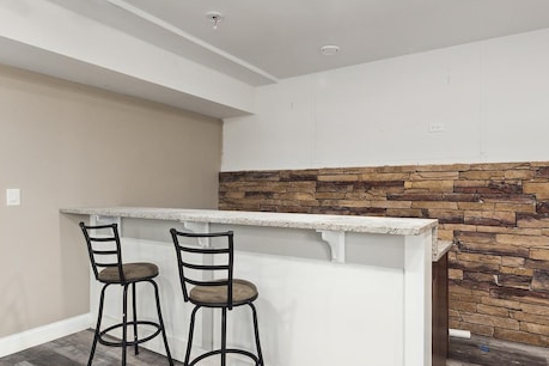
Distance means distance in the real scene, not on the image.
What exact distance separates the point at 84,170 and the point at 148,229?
40.1 inches

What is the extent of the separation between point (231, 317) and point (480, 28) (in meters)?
2.95

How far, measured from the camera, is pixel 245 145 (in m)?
4.80

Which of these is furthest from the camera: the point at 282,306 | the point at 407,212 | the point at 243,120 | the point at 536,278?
the point at 243,120

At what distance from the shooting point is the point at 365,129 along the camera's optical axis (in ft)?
12.5

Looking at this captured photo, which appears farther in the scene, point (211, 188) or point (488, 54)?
point (211, 188)

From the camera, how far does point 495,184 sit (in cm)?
303

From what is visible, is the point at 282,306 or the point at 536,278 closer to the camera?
the point at 282,306

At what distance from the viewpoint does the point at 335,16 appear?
2782 millimetres

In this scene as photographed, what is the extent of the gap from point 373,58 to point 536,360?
9.64 feet

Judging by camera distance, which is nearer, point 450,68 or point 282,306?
point 282,306

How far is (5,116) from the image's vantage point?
2.97 m

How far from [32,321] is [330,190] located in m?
2.93

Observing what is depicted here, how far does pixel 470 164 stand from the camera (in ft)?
10.3

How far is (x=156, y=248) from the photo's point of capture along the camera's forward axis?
9.51 feet

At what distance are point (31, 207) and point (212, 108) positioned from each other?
206cm

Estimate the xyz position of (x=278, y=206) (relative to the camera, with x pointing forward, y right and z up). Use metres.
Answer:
(4.43, 0.05, -0.28)

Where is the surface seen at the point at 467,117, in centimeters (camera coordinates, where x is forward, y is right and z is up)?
(320, 174, 59)

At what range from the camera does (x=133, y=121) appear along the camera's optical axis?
3898 mm

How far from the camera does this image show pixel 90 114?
3517mm

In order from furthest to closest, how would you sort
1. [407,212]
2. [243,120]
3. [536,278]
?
[243,120], [407,212], [536,278]

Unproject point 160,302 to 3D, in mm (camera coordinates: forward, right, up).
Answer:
(2867, -867, -915)

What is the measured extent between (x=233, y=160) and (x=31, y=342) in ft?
9.27
